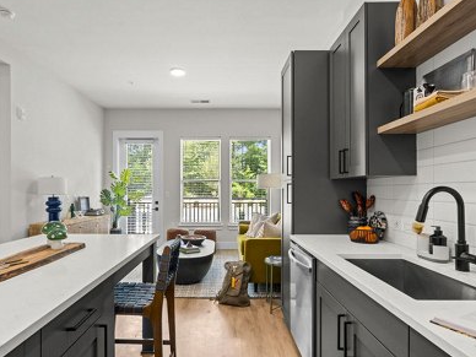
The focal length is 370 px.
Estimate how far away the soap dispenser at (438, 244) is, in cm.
172.7
